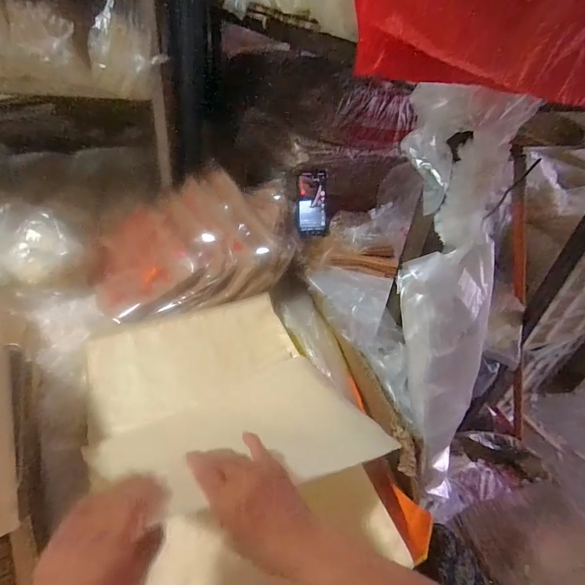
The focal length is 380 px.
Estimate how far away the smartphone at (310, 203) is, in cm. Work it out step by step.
Edge pixels: (311, 171), (313, 236)
Real span across the line of sight ≈ 15.6 cm
Apparent span = sqrt((313 - 311)^2 + (236 - 171)^2) = 65 px
Depth = focal length * real span / apparent span = 380 * 15.6 / 65 = 91.2 cm
